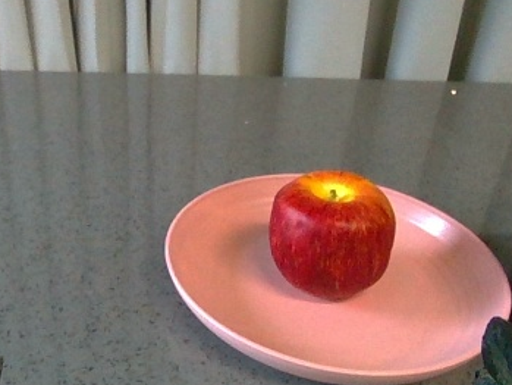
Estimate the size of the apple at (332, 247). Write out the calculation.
Physical span ~ 7.4 cm
Edges: (332, 171), (332, 300)
Span in the image = 300 - 171 = 129 px
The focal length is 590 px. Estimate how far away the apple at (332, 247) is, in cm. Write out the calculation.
Distance = focal length * physical span / span in the image = 590 * 7.4 / 129 = 33.8 cm
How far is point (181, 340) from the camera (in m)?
0.317
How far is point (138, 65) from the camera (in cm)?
73.4
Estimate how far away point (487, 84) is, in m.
0.722
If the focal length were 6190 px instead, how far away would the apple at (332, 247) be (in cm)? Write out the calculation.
Distance = focal length * physical span / span in the image = 6190 * 7.4 / 129 = 355.1 cm
